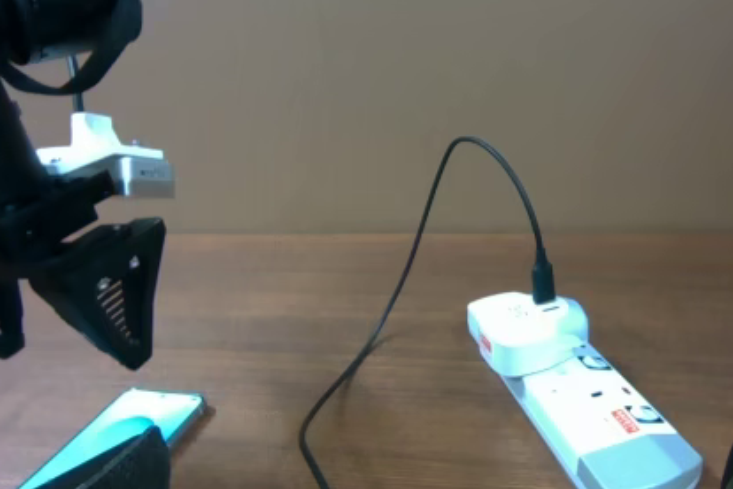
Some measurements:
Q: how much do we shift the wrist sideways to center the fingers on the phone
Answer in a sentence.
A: Measured sideways from the fingers, the position of the phone is 21.0 centimeters left.
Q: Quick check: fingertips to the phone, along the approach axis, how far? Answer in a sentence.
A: The approach depth from the fingertips to the phone is about 24.0 centimeters.
